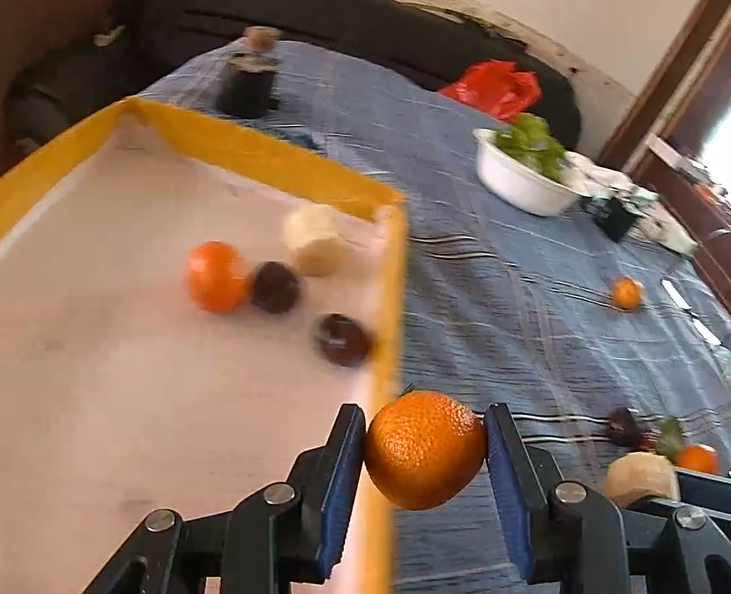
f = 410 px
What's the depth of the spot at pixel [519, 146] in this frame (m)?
It's about 0.403 m away.
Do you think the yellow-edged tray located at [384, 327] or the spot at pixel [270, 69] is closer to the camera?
The yellow-edged tray located at [384, 327] is nearer the lens.
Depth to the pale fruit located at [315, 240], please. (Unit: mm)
The depth is 229 mm.
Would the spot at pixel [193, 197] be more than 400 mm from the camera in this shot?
no
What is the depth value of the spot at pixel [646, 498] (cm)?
About 9.4 cm.
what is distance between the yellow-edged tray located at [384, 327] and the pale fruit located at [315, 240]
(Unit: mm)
It's about 66 mm.
